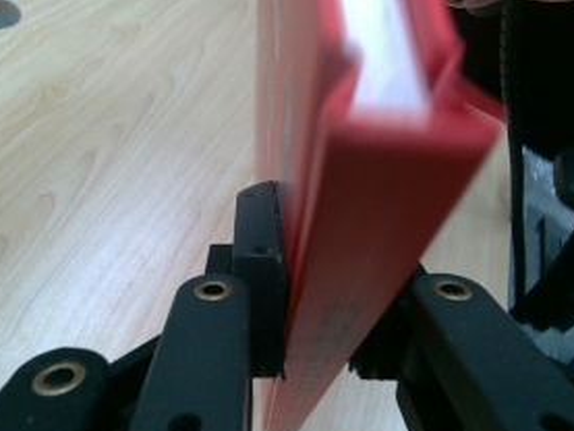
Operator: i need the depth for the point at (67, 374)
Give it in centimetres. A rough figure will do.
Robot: 6 cm
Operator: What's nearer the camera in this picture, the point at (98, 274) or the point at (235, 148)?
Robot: the point at (98, 274)
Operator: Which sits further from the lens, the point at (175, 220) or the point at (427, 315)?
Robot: the point at (175, 220)
